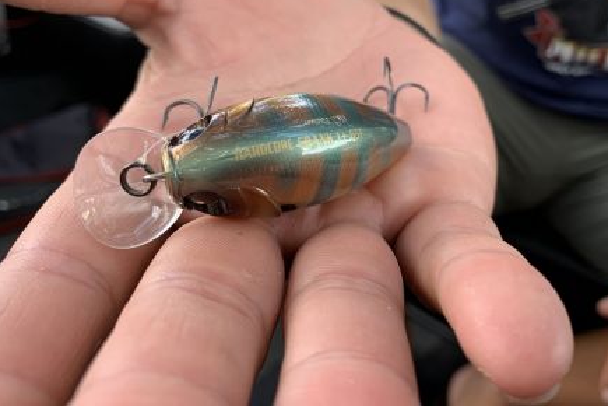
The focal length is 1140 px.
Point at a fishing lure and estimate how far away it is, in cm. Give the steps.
Position in the image: (236, 161)
Opposite edges: (77, 198), (426, 105)
Apparent span = √((426 - 77)² + (198 - 105)²) = 361 px
Actual span ≈ 6.2 cm
Distance from the camera = focal length × actual span / apparent span = 1140 × 6.2 / 361 = 19.6 cm
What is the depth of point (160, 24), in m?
0.22
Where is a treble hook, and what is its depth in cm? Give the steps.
Position in the image: (393, 90)
Opposite edges: (373, 87), (428, 100)
Apparent span = √((428 - 373)² + (100 - 87)²) = 57 px
Actual span ≈ 1.1 cm
Distance from the camera = focal length × actual span / apparent span = 1140 × 1.1 / 57 = 22.0 cm
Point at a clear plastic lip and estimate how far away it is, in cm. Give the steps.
Position in the image: (112, 198)
Opposite edges: (111, 130), (132, 247)
Apparent span = √((132 - 111)² + (247 - 130)²) = 119 px
Actual span ≈ 2.1 cm
Distance from the camera = focal length × actual span / apparent span = 1140 × 2.1 / 119 = 20.1 cm
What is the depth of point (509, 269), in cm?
17.2
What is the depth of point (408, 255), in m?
0.19
